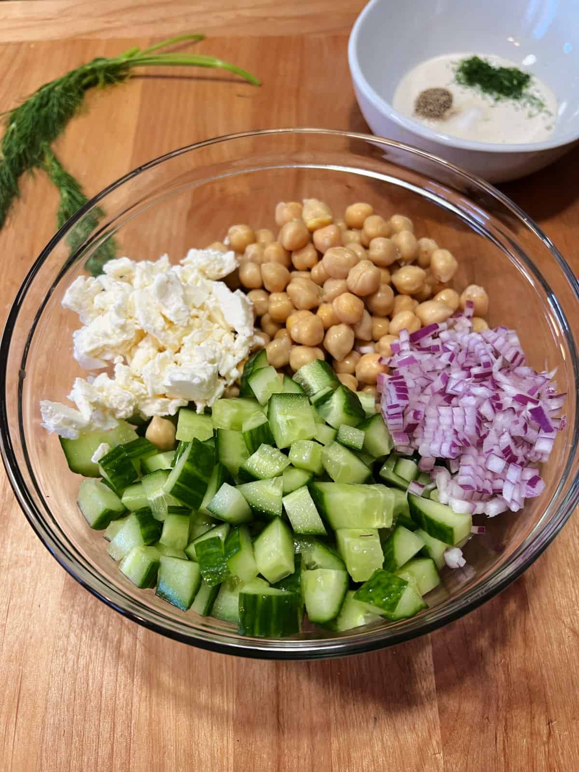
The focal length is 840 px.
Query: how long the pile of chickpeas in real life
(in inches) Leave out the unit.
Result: 5.0
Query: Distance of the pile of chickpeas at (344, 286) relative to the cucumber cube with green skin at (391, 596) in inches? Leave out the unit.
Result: 5.6
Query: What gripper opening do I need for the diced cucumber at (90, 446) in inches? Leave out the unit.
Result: 0.7
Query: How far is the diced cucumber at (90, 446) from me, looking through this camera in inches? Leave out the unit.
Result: 12.9
